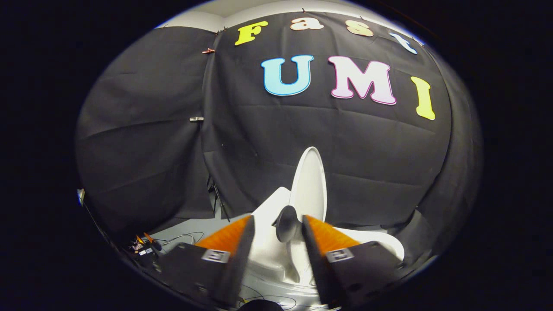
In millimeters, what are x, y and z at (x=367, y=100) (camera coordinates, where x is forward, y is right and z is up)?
(585, 465, 371)

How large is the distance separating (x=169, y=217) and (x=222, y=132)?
1022 millimetres

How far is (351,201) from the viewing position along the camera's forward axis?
81.1cm

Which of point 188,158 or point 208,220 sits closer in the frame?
point 188,158

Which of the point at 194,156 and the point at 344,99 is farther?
the point at 194,156

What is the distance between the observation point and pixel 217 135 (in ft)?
3.524

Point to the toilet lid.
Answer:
(309, 183)

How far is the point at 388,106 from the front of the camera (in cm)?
54.0

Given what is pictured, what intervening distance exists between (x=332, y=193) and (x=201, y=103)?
1247mm

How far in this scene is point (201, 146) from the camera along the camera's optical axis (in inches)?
42.74

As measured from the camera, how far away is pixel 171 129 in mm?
794

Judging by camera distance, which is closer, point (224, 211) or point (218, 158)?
point (218, 158)

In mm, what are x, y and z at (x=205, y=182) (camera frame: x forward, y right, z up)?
(1211, -722, -232)

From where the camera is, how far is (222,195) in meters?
1.249

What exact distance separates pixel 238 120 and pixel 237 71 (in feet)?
1.456

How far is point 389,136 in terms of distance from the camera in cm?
59.2

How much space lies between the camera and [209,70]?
0.815 m

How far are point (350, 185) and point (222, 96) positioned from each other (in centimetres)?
115.5
